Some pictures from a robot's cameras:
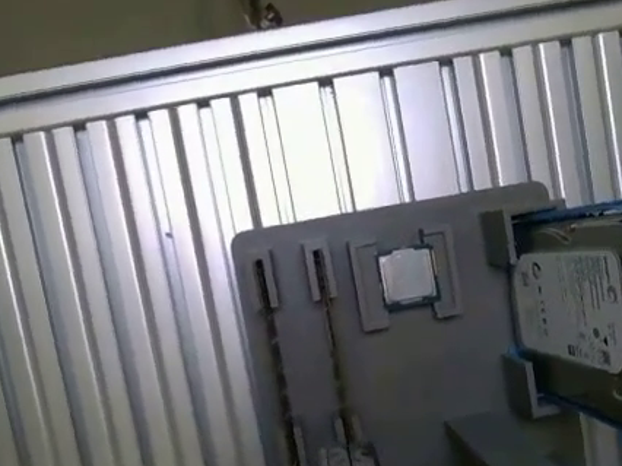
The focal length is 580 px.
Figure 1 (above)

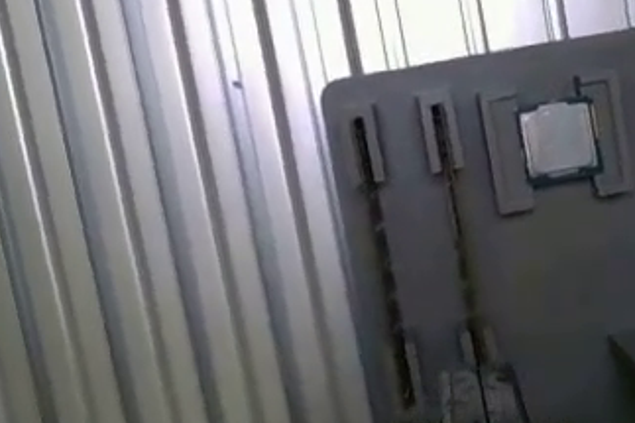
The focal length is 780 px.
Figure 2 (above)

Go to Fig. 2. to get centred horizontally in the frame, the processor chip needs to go left.
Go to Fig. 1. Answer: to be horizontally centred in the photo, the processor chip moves left.
